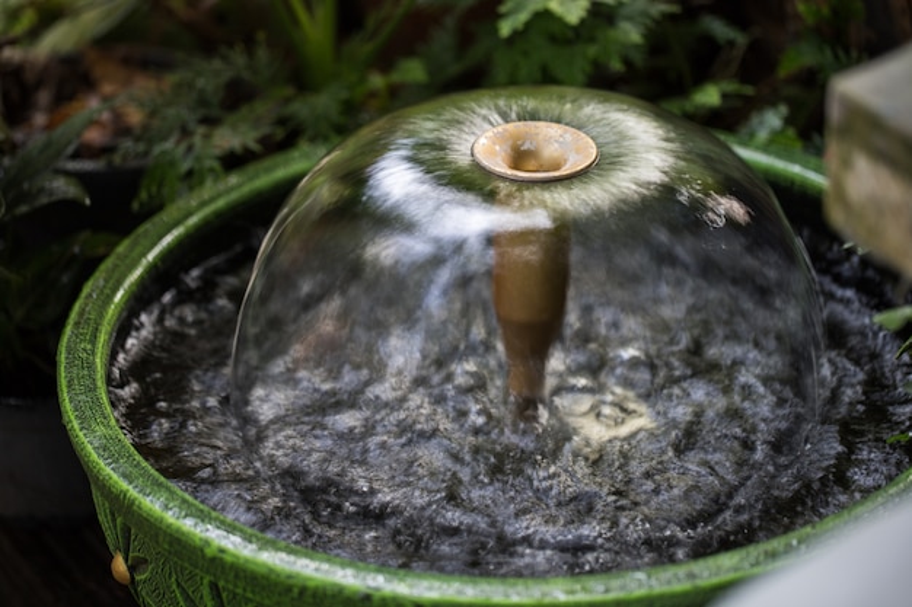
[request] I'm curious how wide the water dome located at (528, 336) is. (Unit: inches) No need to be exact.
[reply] 11
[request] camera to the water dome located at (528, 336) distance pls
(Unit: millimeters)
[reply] 802
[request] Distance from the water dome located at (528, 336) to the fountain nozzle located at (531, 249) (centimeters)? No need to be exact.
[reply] 5
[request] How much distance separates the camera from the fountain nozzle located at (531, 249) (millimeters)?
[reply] 770
